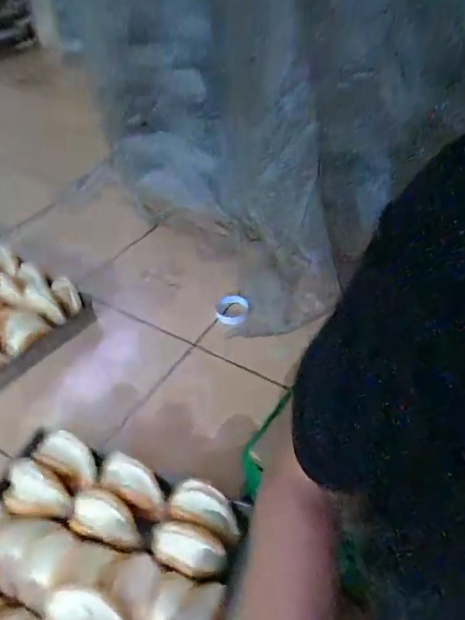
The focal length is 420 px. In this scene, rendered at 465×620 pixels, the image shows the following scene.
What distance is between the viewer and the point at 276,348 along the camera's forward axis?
0.92 m

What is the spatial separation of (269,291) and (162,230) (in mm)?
470

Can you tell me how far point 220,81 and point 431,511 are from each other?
0.92 metres

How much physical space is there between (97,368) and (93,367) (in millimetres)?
11

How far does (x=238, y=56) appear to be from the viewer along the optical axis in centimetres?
73.6

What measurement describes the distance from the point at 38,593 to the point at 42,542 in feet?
0.20

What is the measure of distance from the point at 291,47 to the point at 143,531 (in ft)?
2.55

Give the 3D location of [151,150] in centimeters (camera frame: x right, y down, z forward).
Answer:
(-22.5, -44.4, 118.1)

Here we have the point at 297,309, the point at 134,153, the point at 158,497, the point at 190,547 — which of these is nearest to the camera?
the point at 190,547

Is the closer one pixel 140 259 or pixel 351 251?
pixel 351 251

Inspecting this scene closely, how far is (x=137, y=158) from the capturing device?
124.4 cm

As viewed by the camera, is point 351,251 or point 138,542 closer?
point 138,542

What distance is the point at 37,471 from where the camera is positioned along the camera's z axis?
2.165 ft

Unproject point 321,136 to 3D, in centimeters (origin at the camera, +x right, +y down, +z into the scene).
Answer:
(18.8, -36.5, 89.5)

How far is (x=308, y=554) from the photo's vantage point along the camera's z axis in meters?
0.31

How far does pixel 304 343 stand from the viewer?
93.2 centimetres

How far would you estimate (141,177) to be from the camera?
1.30 metres

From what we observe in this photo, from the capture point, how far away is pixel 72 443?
0.69 meters

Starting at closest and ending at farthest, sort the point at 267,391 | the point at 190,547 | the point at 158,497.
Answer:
the point at 190,547 < the point at 158,497 < the point at 267,391

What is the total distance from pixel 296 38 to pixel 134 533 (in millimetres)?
782

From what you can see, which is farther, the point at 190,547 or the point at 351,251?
the point at 351,251

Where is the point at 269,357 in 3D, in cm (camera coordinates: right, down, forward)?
(8.0, 10.2, 91.2)

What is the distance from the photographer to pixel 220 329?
38.56 inches
